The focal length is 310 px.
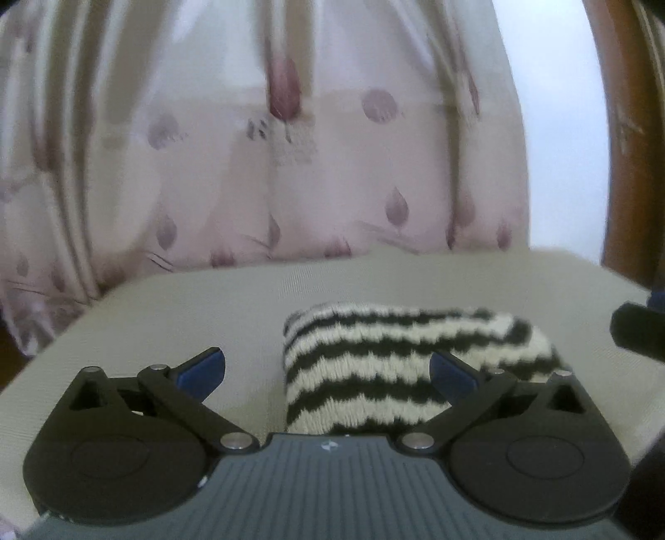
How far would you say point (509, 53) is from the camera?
20.94 inches

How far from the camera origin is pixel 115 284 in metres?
0.595

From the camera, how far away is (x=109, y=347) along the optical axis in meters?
0.337

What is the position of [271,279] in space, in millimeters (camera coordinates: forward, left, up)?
(543, 107, -2)

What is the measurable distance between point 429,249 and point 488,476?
685 mm

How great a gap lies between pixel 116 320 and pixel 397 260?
1.716ft

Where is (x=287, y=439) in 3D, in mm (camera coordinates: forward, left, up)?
(60, 10, -35)

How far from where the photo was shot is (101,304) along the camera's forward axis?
47.6cm

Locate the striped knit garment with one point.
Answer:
(398, 366)

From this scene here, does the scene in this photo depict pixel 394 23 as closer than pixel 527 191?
Yes

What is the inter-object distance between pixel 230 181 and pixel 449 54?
1.783 ft

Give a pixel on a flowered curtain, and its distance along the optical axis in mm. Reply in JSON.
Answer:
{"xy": [291, 166], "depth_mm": 560}

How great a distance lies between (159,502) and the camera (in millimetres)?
37

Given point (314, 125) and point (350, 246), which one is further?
point (350, 246)

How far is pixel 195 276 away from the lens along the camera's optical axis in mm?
583

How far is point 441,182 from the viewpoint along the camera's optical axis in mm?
636

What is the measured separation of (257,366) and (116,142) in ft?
1.811

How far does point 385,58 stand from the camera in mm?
529
